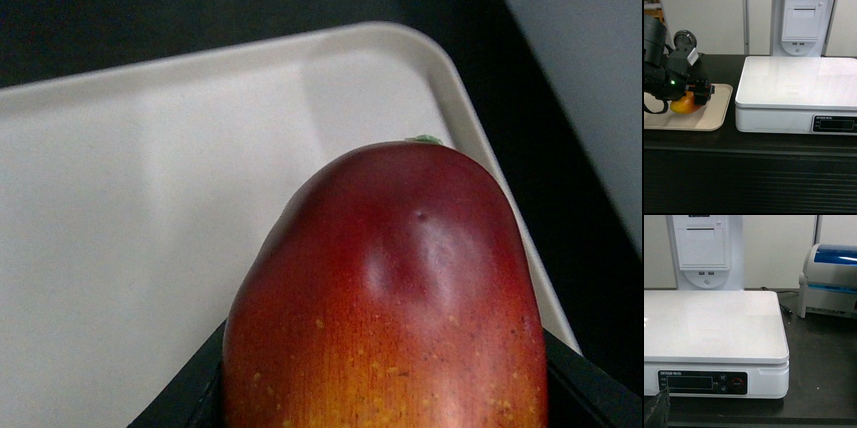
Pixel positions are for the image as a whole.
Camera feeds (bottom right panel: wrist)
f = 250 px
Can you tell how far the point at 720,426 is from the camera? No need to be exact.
approx. 369 millimetres
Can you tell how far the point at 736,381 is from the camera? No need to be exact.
approx. 353 millimetres
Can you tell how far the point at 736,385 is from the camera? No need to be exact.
approx. 355 millimetres
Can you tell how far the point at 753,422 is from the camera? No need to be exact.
approx. 362 millimetres
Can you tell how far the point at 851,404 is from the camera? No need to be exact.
approx. 388 millimetres
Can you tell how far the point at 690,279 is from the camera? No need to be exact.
approx. 649 millimetres
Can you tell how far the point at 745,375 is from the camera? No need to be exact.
approx. 353 millimetres
